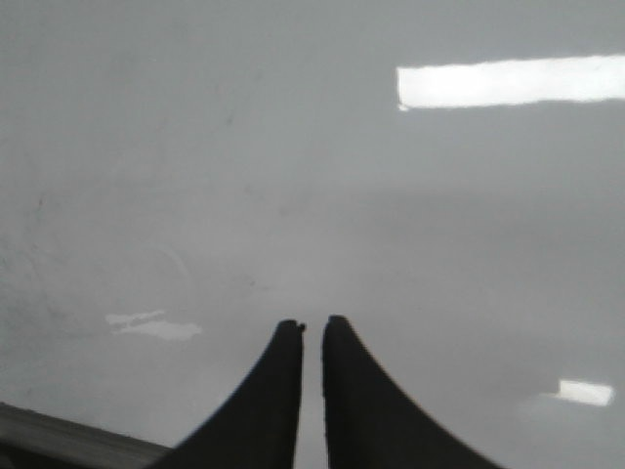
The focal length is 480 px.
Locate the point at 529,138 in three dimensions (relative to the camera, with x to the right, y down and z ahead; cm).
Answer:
(9.9, -4.0, 22.4)

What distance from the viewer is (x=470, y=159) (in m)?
0.230

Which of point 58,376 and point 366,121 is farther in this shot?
point 58,376

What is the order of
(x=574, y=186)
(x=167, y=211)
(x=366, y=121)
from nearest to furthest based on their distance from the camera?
1. (x=574, y=186)
2. (x=366, y=121)
3. (x=167, y=211)

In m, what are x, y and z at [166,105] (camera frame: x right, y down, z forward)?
(-0.089, -0.071, 0.285)

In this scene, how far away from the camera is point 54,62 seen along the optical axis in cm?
31.5

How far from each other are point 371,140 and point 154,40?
0.152m

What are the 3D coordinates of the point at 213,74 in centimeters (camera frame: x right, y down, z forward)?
(-6.0, -8.7, 27.8)

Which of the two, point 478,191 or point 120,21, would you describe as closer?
point 478,191

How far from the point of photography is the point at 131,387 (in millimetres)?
265

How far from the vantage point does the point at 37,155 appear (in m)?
0.308

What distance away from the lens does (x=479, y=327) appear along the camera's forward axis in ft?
0.722

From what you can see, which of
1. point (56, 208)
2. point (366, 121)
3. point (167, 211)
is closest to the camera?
point (366, 121)

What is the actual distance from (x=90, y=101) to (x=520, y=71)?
0.819 ft

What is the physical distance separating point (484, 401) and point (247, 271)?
131 millimetres

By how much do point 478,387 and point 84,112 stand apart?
27.4 centimetres

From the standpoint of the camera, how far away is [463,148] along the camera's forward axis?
23.2 cm

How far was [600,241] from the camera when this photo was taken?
0.691 feet

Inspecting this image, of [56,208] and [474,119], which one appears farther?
[56,208]

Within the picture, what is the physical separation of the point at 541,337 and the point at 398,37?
161 mm

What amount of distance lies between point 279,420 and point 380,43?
216mm

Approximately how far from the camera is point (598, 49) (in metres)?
0.221

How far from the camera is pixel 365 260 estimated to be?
0.238 m
